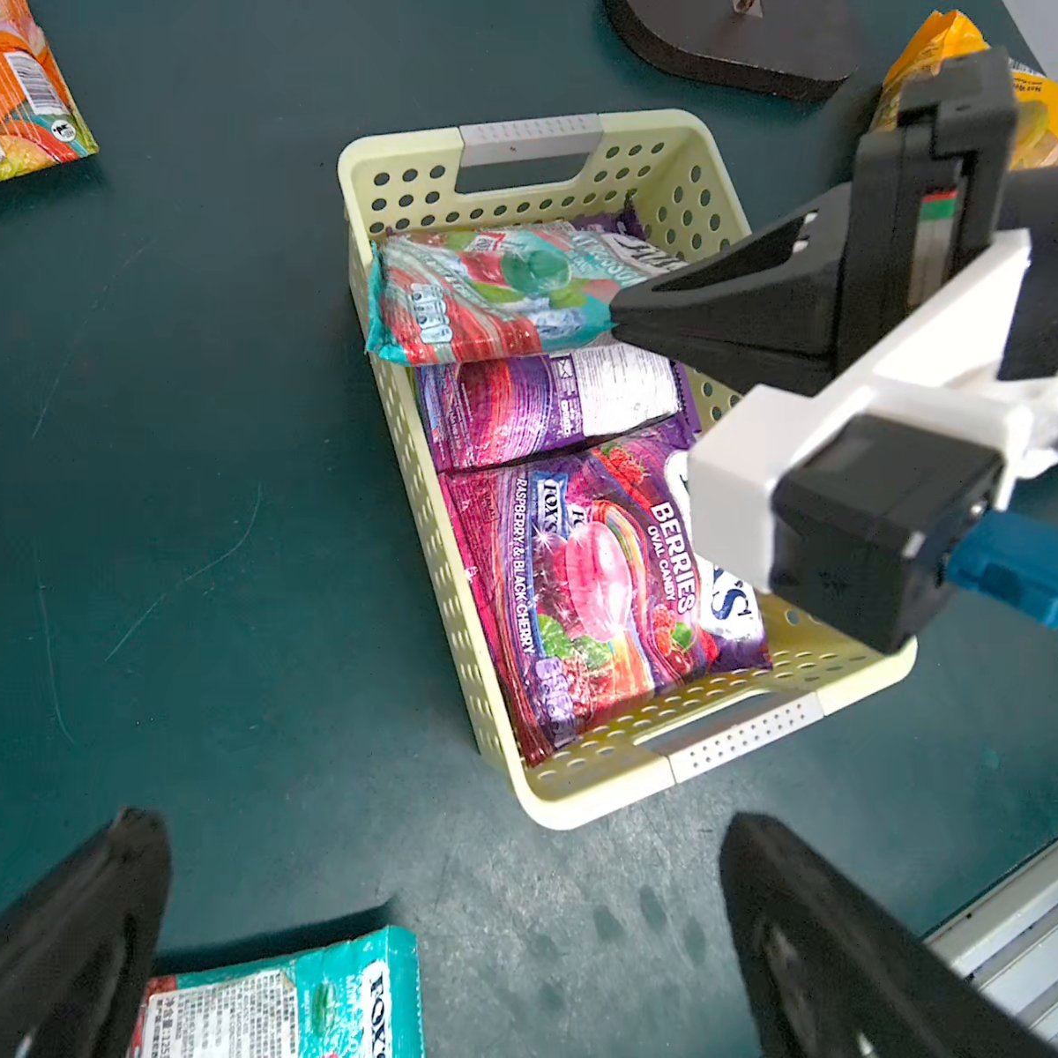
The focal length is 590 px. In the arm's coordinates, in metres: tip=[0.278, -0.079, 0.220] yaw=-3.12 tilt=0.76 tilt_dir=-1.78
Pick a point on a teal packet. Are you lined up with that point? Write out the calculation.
Teal packet: at (287, 1000)
Where the gripper would land if it went straight down: (354, 739)
Offset right in the image ≈ -0.026 m
Offset up in the image ≈ -0.095 m
Image right, in the arm's axes = (cos(yaw), sin(yaw)) = (cos(-3.12), sin(-3.12)) = (-1.000, -0.022)
Image up, in the arm's axes = (-sin(yaw), cos(yaw)) = (0.022, -1.000)
Move = offset right * image right + offset up * image up = -0.026 * (-1.000, -0.022) + (-0.095) * (0.022, -1.000) = (0.024, 0.096) m
Target = tip + move = (0.278, -0.079) + (0.024, 0.096) = (0.302, 0.017) m
Length of the move = sqrt(0.024^2 + 0.096^2) = 0.099 m
Lined up (within 0.02 m)? 0.099 >= 0.02, so no
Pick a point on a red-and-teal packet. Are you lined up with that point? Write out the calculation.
Red-and-teal packet: at (478, 294)
Where the gripper would land if it went straight down: (354, 739)
Offset right in the image ≈ 0.036 m
Offset up in the image ≈ 0.167 m
Image right, in the arm's axes = (cos(yaw), sin(yaw)) = (cos(-3.12), sin(-3.12)) = (-1.000, -0.022)
Image up, in the arm's axes = (-sin(yaw), cos(yaw)) = (0.022, -1.000)
Move = offset right * image right + offset up * image up = 0.036 * (-1.000, -0.022) + 0.167 * (0.022, -1.000) = (-0.032, -0.168) m
Target = tip + move = (0.278, -0.079) + (-0.032, -0.168) = (0.246, -0.247) m
Length of the move = sqrt((-0.032)^2 + (-0.168)^2) = 0.171 m
Lined up (within 0.02 m)? 0.171 >= 0.02, so no
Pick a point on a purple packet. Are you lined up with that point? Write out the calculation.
Purple packet: at (525, 413)
Where the gripper would land if it went straight down: (354, 739)
Offset right in the image ≈ 0.074 m
Offset up in the image ≈ 0.144 m
Image right, in the arm's axes = (cos(yaw), sin(yaw)) = (cos(-3.12), sin(-3.12)) = (-1.000, -0.022)
Image up, in the arm's axes = (-sin(yaw), cos(yaw)) = (0.022, -1.000)
Move = offset right * image right + offset up * image up = 0.074 * (-1.000, -0.022) + 0.144 * (0.022, -1.000) = (-0.071, -0.146) m
Target = tip + move = (0.278, -0.079) + (-0.071, -0.146) = (0.207, -0.225) m
Length of the move = sqrt((-0.071)^2 + (-0.146)^2) = 0.162 m
Lined up (within 0.02 m)? 0.162 >= 0.02, so no
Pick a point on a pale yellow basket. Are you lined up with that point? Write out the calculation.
Pale yellow basket: at (525, 137)
Where the gripper would land if it went straight down: (354, 739)
Offset right in the image ≈ 0.068 m
Offset up in the image ≈ 0.271 m
Image right, in the arm's axes = (cos(yaw), sin(yaw)) = (cos(-3.12), sin(-3.12)) = (-1.000, -0.022)
Image up, in the arm's axes = (-sin(yaw), cos(yaw)) = (0.022, -1.000)
Move = offset right * image right + offset up * image up = 0.068 * (-1.000, -0.022) + 0.271 * (0.022, -1.000) = (-0.062, -0.272) m
Target = tip + move = (0.278, -0.079) + (-0.062, -0.272) = (0.216, -0.351) m
Length of the move = sqrt((-0.062)^2 + (-0.272)^2) = 0.279 m
Lined up (within 0.02 m)? 0.279 >= 0.02, so no
